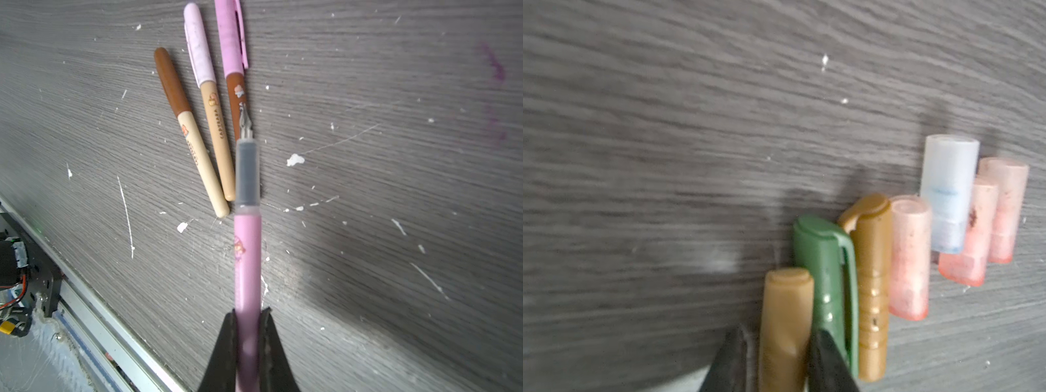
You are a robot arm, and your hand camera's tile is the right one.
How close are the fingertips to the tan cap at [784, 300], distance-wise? roughly 0.8 inches
